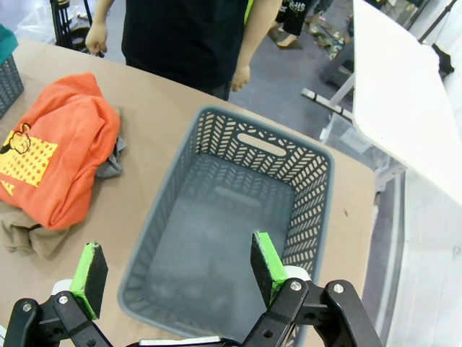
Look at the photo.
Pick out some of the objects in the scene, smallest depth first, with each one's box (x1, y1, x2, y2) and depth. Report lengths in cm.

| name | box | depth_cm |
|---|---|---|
| orange sweatshirt | [0, 73, 120, 229] | 32.0 |
| gray plastic basket | [118, 106, 334, 342] | 38.7 |
| gray garment | [96, 136, 127, 179] | 40.9 |
| white table | [353, 0, 462, 204] | 74.8 |
| clear plastic bin | [15, 4, 78, 43] | 156.8 |
| clear plastic bin | [320, 113, 391, 175] | 164.9 |

